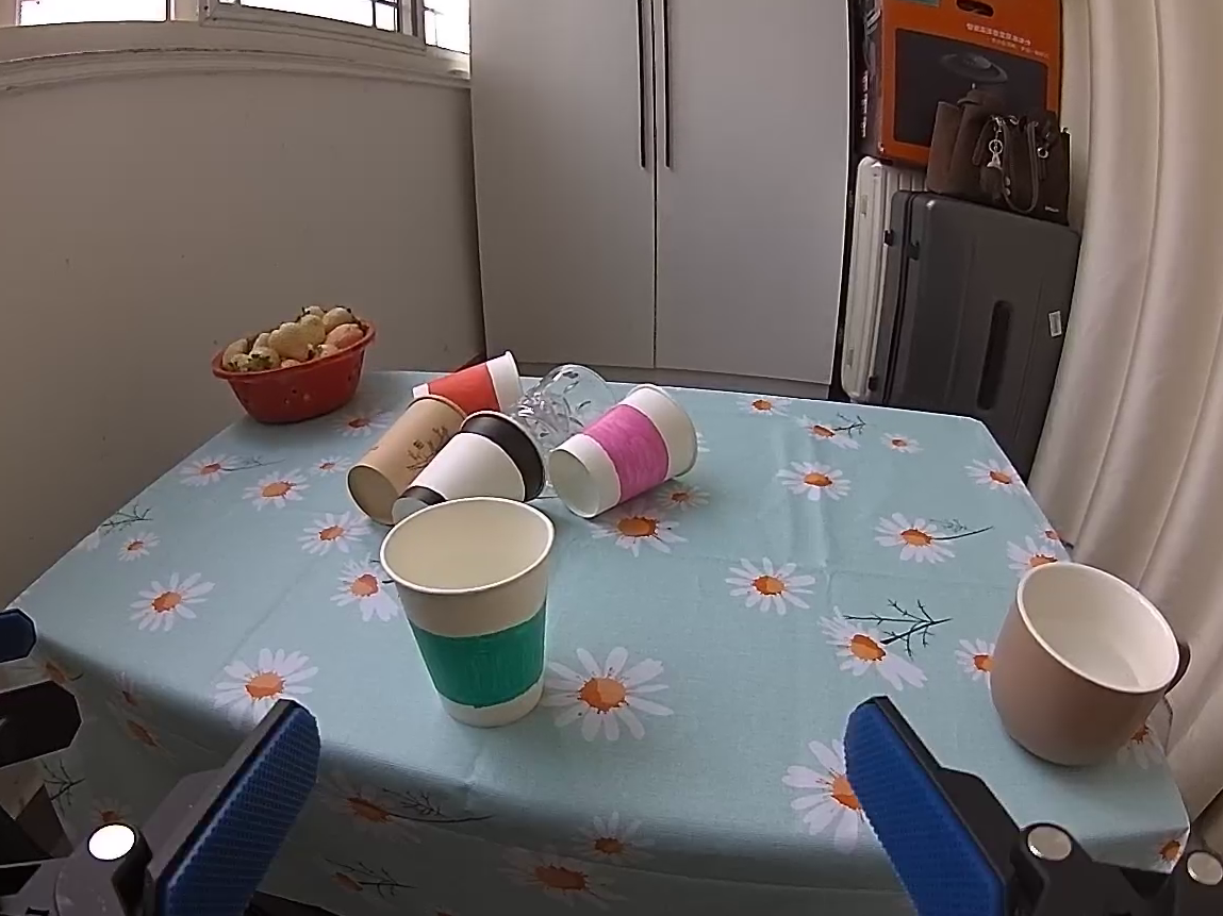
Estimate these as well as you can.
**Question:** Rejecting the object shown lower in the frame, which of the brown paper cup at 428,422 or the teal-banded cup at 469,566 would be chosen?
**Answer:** the brown paper cup

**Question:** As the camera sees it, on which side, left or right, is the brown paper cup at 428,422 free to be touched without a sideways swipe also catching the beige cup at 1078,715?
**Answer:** left

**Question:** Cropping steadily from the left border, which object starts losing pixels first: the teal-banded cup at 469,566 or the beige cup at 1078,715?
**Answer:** the teal-banded cup

